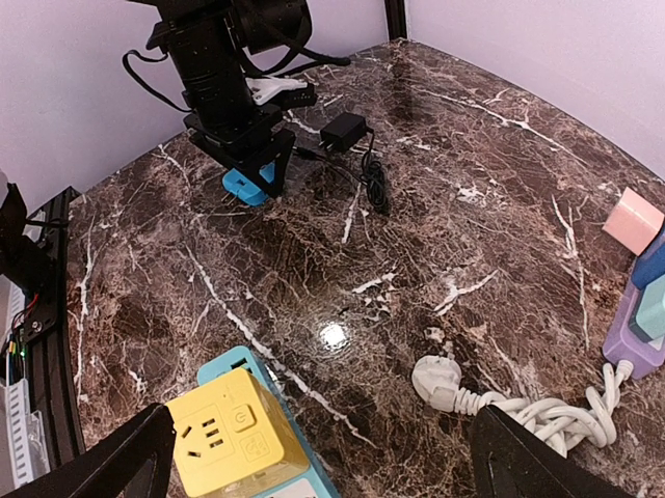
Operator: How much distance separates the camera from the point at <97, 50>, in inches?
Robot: 16.5 in
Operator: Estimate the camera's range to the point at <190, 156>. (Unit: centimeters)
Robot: 48.7 cm
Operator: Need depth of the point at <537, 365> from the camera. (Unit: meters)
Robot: 0.231 m
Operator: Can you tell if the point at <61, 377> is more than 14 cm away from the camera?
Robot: yes
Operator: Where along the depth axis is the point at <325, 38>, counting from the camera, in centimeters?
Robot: 60.7 cm
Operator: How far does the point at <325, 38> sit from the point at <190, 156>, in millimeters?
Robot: 357 mm
